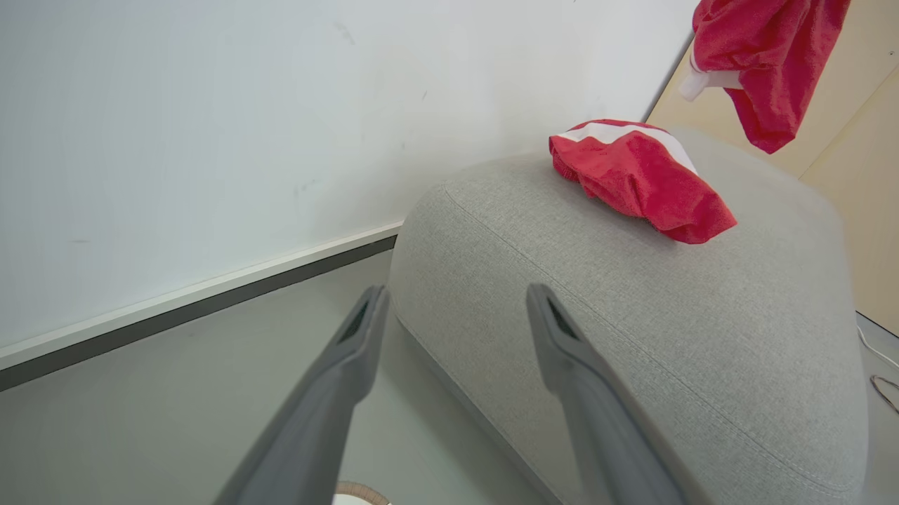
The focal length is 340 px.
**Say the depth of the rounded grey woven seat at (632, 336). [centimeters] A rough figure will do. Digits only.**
33

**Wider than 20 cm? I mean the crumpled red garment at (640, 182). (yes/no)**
No

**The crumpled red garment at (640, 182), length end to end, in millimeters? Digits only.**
228

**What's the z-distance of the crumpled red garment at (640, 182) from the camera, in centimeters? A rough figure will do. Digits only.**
37

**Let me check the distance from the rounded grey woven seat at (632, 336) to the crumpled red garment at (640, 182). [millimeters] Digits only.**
170

